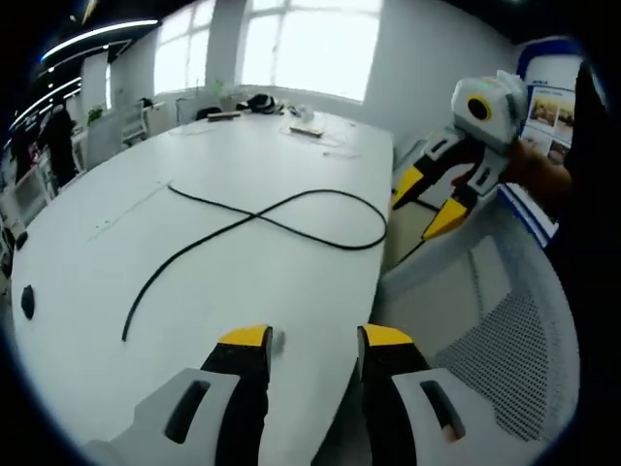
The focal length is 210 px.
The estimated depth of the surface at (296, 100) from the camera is 195.7 centimetres.
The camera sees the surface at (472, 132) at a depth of 14.7 centimetres.
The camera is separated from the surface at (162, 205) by 37.9 centimetres.
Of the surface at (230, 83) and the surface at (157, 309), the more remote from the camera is the surface at (230, 83).
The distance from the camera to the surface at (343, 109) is 188.6 centimetres.
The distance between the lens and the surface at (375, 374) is 6.2 centimetres.
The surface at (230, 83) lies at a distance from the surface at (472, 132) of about 291.3 centimetres.
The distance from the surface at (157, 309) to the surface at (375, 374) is 30.0 centimetres.
